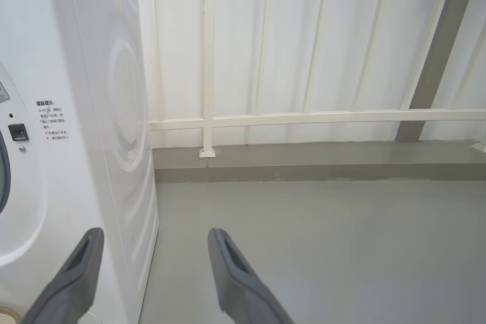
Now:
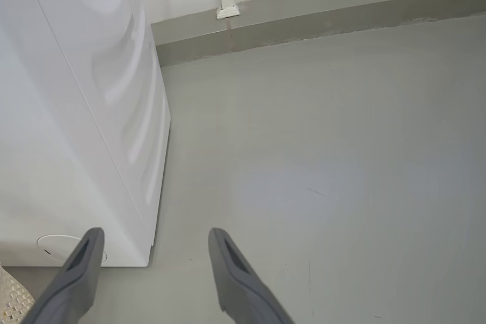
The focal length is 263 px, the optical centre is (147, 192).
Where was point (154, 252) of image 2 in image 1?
out of view
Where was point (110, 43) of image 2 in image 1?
[134, 185]
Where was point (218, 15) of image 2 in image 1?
[200, 155]
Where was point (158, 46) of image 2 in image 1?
[156, 169]
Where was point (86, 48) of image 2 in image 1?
[123, 192]
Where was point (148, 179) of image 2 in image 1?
[140, 272]
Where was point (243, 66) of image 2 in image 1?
[215, 193]
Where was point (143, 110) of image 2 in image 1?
[143, 222]
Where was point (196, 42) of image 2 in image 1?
[183, 170]
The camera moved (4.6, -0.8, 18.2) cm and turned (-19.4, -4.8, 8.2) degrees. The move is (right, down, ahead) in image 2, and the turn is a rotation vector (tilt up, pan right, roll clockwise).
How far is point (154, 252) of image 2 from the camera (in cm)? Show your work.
Match in image 1: out of view, so can't triangulate
Estimated depth ≈ 45.1 cm
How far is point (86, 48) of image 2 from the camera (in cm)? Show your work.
Match in image 1: (123, 192)
Lens distortion: small
Corrected for the turn = (123, 192) rotated by (19.4, 4.8, -8.2) degrees = (138, 102)
Parallax in y = 102 − 48 = 54 px
Pixels from centre = 102 − 192 = -90 px
Depth = (focal length × move down − pixels from centre × move ahead) ÷ parallax = (263 × (-0.8) − (-90) × 18.2) ÷ 54 = (-210.4 − (-1638)) ÷ 54 = 1427.6 ÷ 54 = 26.4 cm
